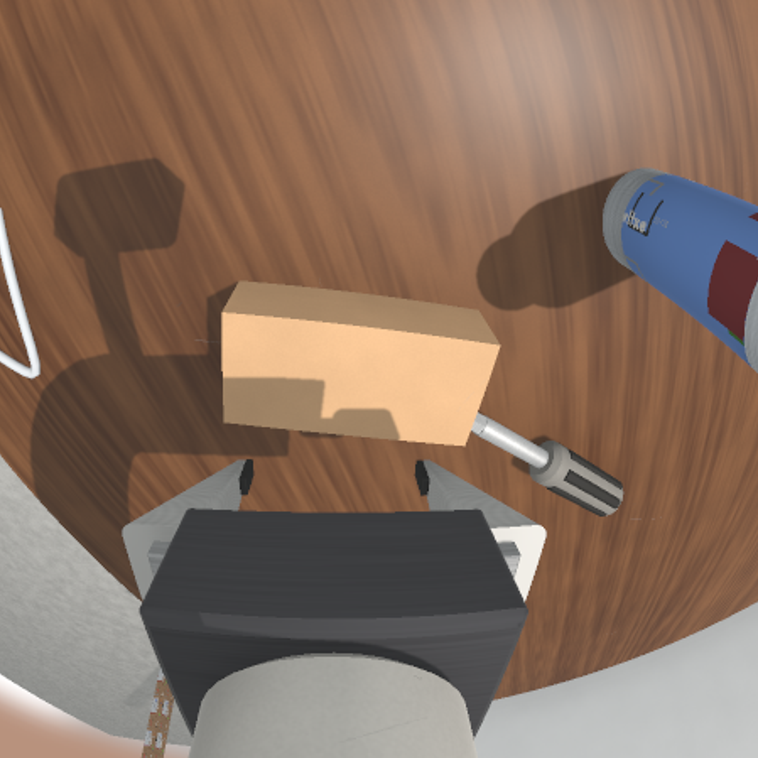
<question>how much left or right till im lined up with the screwdriver
Round it.</question>
<answer>11 cm right.</answer>
<question>Is the screwdriver higher or lower than the gripper's aim point in the wrist camera, and by what distance? Round it.</question>
<answer>2 cm down.</answer>
<question>Which way should the end effector shift to line up with pixel [196, 117], left or right?</question>
<answer>Left.</answer>
<question>I wonder which is closer to the gripper fingertips, the block or pixel [351, 37].</question>
<answer>The block.</answer>
<question>Would a 8.1 cm advance of the TCP along its approach vector fall short of the screwdriver? Write 1 for yes and 0 for no.</question>
<answer>0</answer>
<question>the depth at pixel [196, 117]? Round it.</question>
<answer>13 cm.</answer>
